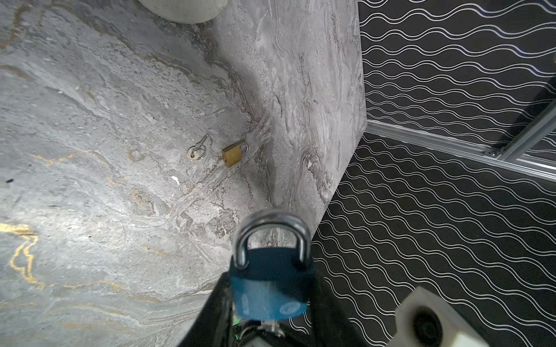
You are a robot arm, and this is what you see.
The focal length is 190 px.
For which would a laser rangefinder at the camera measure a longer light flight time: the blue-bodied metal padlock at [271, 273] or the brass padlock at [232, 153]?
the brass padlock
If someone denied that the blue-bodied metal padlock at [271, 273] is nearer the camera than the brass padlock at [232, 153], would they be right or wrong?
wrong
